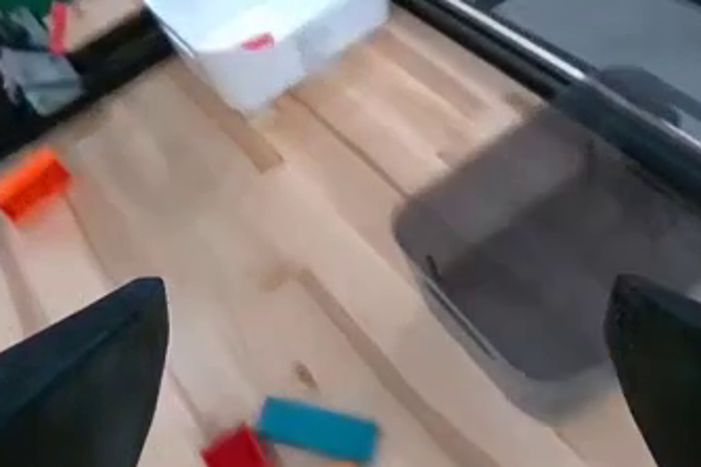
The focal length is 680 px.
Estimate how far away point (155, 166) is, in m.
0.59
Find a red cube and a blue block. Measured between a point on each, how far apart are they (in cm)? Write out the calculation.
Red cube: pixel (237, 459), depth ≈ 39.4 cm
Blue block: pixel (296, 424), depth ≈ 40.6 cm
Difference across the image ≈ 3.7 cm
Depth difference = 40.6 − 39.4 = 1.2 cm
Straight-line distance = √(difference across the image² + depth difference²) = √(3.7² + 1.2²) = 3.9 cm
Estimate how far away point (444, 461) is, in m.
0.39
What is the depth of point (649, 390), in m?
0.09
